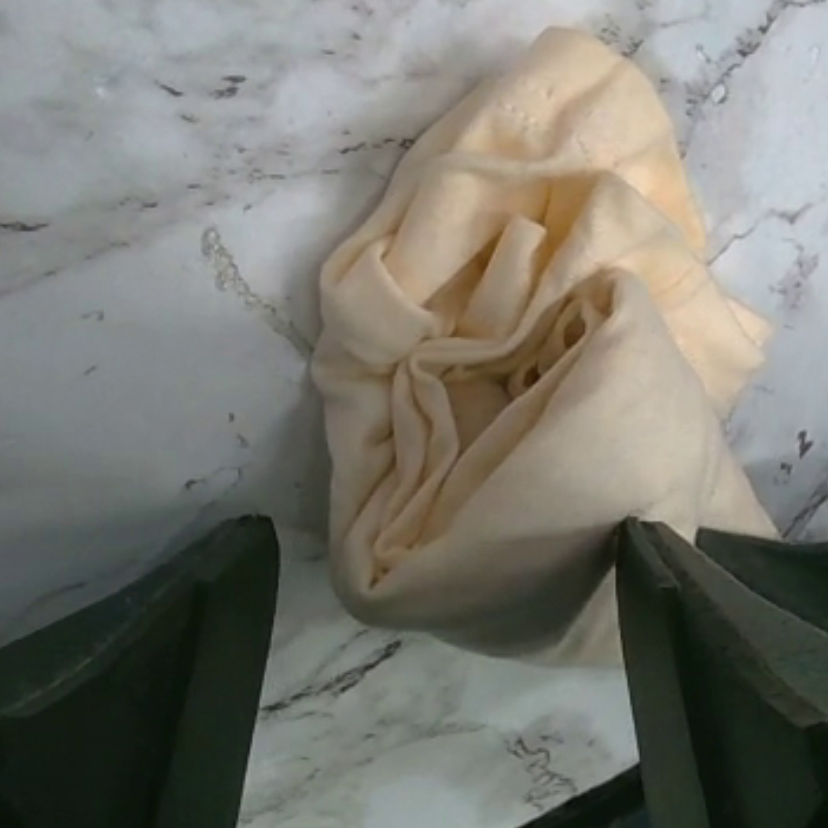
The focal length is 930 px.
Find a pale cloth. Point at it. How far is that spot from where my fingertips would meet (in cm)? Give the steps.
Where the fingertips would meet: pixel (444, 541), depth ≈ 14.9 cm
Pale cloth: pixel (534, 352), depth ≈ 14.2 cm
Ahead = object depth - fingertip depth = 14.2 - 14.9 = -0.7 cm
Right of the fingertips ≈ 1.4 cm
Down from the fingertips ≈ -3.0 cm
Straight-line distance = √(ahead² + right² + down²) = √((-0.7)² + 1.4² + (-3.0)²) = 3.4 cm
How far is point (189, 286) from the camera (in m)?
0.132
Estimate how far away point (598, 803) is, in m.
0.267
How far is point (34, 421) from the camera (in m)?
0.125
